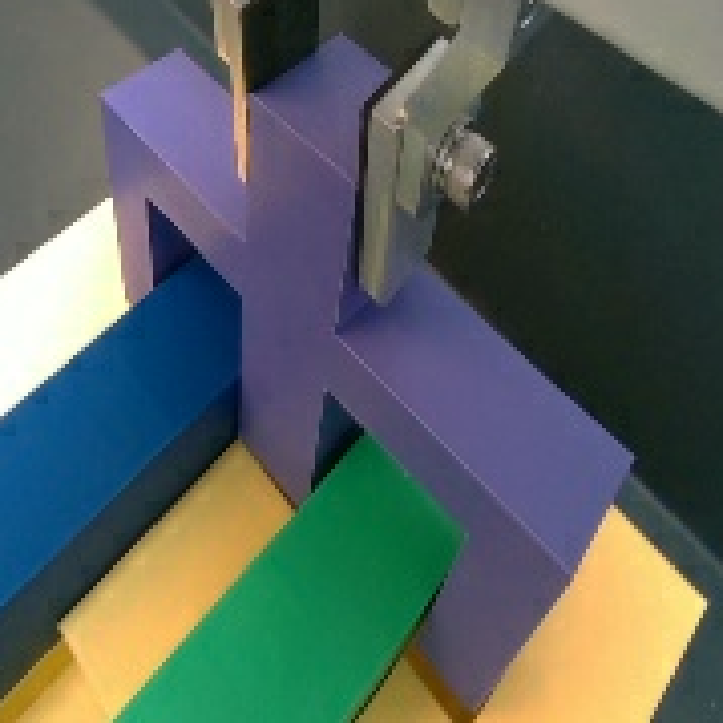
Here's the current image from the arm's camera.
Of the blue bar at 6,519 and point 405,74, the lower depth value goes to point 405,74.
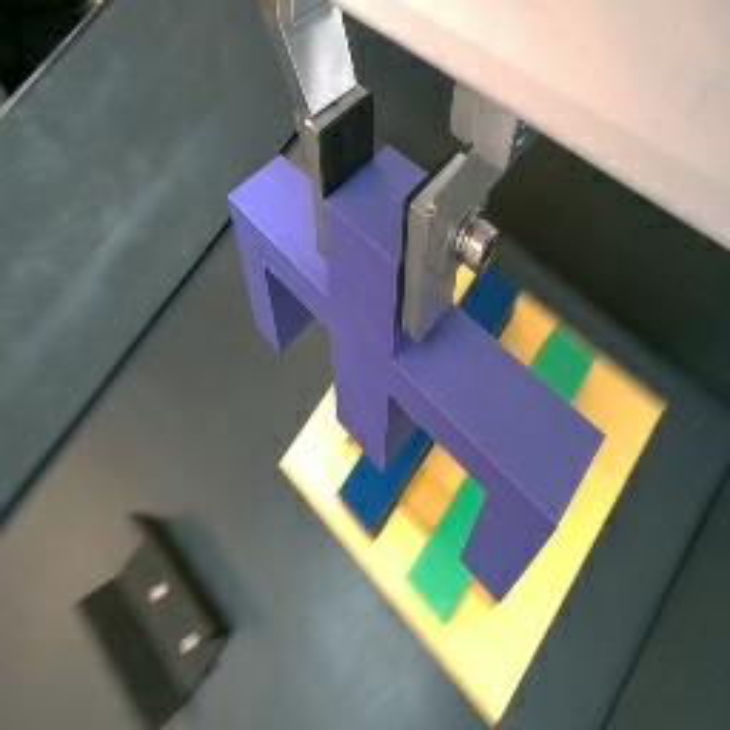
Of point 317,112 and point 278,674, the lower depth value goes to point 317,112.
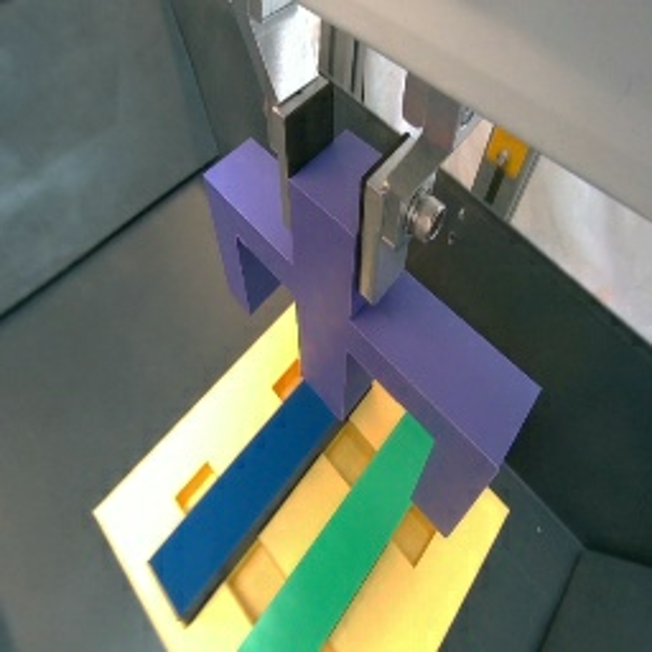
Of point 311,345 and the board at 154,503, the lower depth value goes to point 311,345.
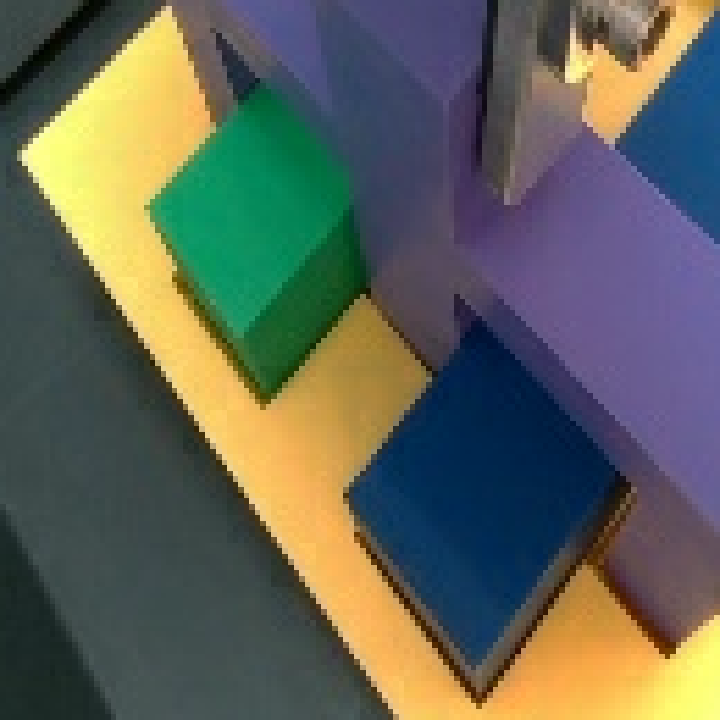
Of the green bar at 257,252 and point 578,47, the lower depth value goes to point 578,47.
